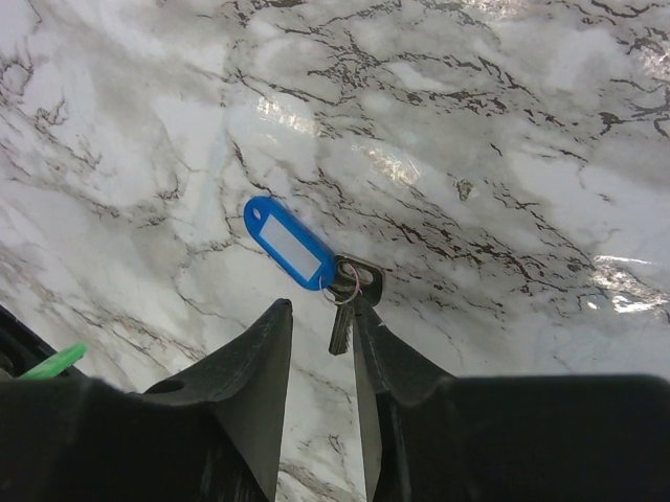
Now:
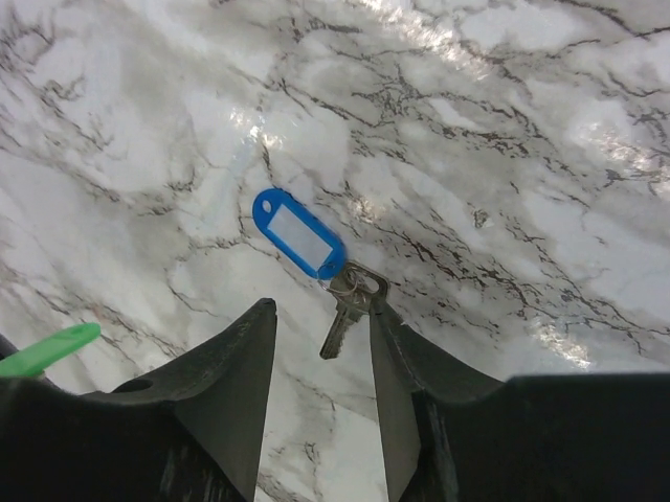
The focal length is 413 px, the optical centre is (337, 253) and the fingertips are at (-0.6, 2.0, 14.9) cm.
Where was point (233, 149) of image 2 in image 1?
[207, 150]
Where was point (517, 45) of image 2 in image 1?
out of view
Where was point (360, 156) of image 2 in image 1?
[328, 139]
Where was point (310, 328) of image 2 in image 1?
[312, 323]
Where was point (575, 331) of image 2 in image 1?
[589, 303]
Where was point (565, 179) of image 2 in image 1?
[553, 131]
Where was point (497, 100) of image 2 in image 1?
[462, 53]
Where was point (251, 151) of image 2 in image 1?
[224, 149]
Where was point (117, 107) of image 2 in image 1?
[98, 124]
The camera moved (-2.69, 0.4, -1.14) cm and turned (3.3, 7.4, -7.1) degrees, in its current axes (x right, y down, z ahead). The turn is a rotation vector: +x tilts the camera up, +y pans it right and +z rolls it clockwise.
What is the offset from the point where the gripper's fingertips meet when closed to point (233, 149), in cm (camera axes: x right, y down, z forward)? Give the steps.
Match in image 1: (207, 150)
Lens distortion: small
With the camera's turn undone = (207, 150) rotated by (-3.3, -7.4, 7.1) degrees = (161, 151)
Disparity in x = 161 - 233 = -72 px
Pixels from centre = 161 - 337 = -176 px
Depth = (focal length · move right - pixels from centre · move ahead) / disparity = (413 · (-2.69) - (-176) · (-1.14)) / (-72) = (-1110.97 - 200.64) / (-72) = -1311.61 / (-72) = 18.2 cm
Right of the camera = (x - centre x) · depth / focal length = (233 - 337) · 18.2 / 413 = -4.6 cm
Down from the camera = (y - centre y) · depth / focal length = (149 - 253) · 18.2 / 413 = -4.6 cm
From the fingertips = (right, down, depth) - fingertips = (-4.6, -4.6, 18.2) - (-0.6, 2.0, 14.9) = (-4.0, -6.6, 3.3) cm
If I closed now, would that point be between the fingertips? no
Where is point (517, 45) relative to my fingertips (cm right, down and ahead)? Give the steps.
Match in image 1: out of view, so can't triangulate
Depth by eye ≈ 13.1 cm
Right of the camera = (x - centre x) · depth / focal length = (517 - 337) · 13.1 / 413 = 5.7 cm
Down from the camera = (y - centre y) · depth / focal length = (45 - 253) · 13.1 / 413 = -6.6 cm
From the fingertips = (right, down, depth) - fingertips = (5.7, -6.6, 13.1) - (-0.6, 2.0, 14.9) = (6.3, -8.6, -1.8) cm
If I closed now, would that point be between the fingertips? no
